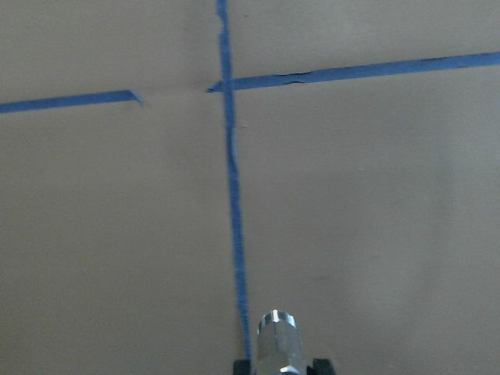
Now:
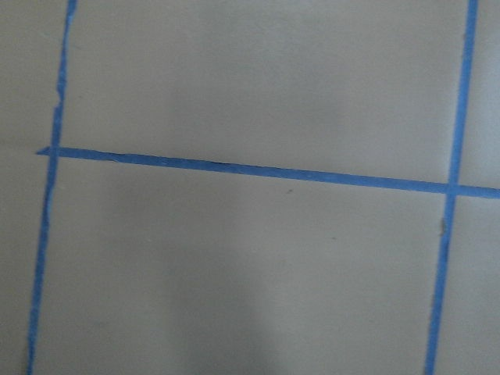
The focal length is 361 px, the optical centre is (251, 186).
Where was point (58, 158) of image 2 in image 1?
[234, 92]
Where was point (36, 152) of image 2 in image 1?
[208, 90]
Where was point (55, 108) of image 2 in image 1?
[220, 36]
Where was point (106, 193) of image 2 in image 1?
[298, 120]
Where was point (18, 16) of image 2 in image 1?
out of view
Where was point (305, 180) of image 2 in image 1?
out of view
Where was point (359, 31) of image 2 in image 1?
out of view
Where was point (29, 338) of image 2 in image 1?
[239, 306]
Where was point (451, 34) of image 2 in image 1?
out of view
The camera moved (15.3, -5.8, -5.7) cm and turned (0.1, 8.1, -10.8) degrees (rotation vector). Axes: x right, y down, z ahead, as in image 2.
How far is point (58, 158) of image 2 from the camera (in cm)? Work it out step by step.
Same point in image 1: (234, 92)
Lens distortion: small
With the camera's turn undone = (234, 92) rotated by (-0.1, -8.1, 10.8) degrees = (201, 85)
Disparity in x = 201 - 58 = 143 px
Pixels from centre = 201 - 251 = -50 px
Depth = (focal length · move right - pixels from centre · move ahead) / disparity = (361 · 15.3 - (-50) · (-5.7)) / 143 = (5523.3 - 285) / 143 = 5238.3 / 143 = 36.6 cm
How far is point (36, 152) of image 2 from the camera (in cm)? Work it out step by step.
Same point in image 1: (208, 90)
Lens distortion: small
With the camera's turn undone = (208, 90) rotated by (-0.1, -8.1, 10.8) degrees = (175, 77)
Disparity in x = 175 - 36 = 139 px
Pixels from centre = 175 - 251 = -76 px
Depth = (focal length · move right - pixels from centre · move ahead) / disparity = (361 · 15.3 - (-76) · (-5.7)) / 139 = (5523.3 - 433.2) / 139 = 5090.1 / 139 = 36.6 cm
